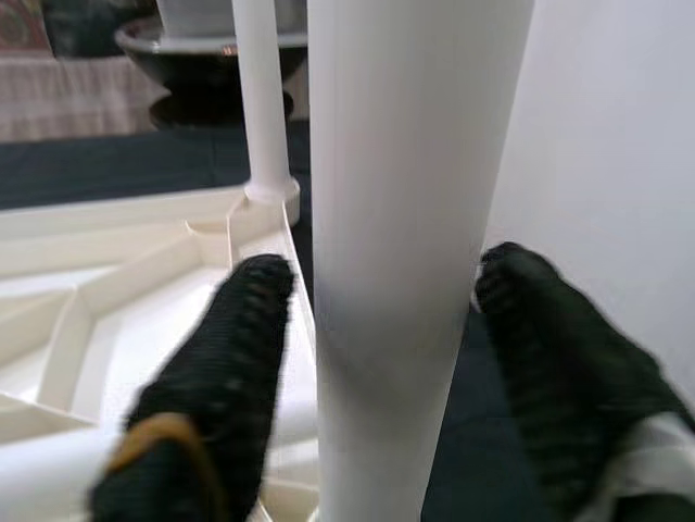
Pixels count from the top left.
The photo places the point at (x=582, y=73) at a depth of 22.1 centimetres.
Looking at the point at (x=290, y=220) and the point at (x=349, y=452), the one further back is the point at (x=290, y=220).
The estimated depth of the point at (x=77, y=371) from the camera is 28.7 centimetres.
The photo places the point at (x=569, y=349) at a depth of 6.5 centimetres.
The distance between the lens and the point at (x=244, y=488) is 6.5 centimetres.
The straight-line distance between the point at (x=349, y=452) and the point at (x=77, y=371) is 25.8 centimetres.
